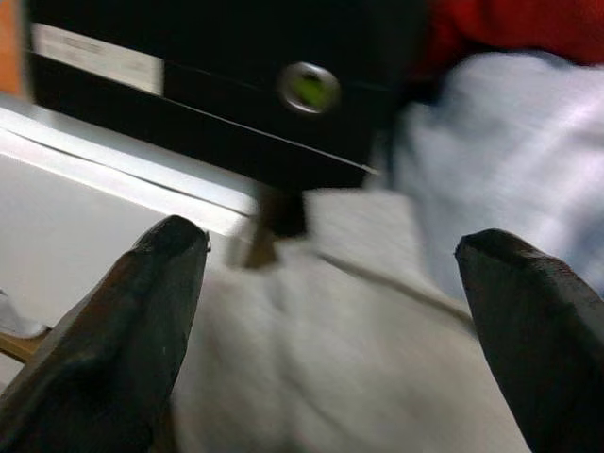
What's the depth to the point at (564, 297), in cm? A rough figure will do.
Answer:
7
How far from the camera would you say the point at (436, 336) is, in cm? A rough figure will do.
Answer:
15
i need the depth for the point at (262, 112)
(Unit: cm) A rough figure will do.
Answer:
21
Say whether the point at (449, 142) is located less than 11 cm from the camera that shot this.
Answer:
no
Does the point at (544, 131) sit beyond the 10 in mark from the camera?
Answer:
no
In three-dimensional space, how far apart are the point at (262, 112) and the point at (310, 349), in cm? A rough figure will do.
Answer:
14
